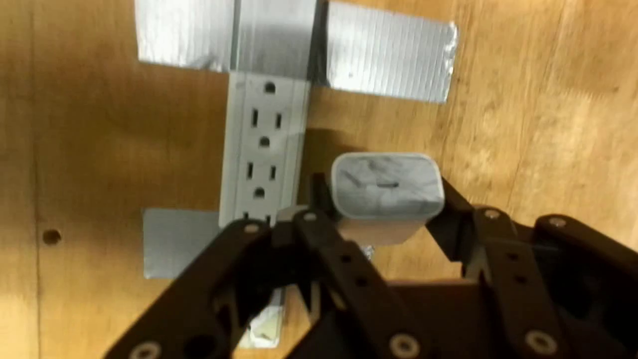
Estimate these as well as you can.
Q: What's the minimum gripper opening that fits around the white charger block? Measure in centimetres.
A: 4.3
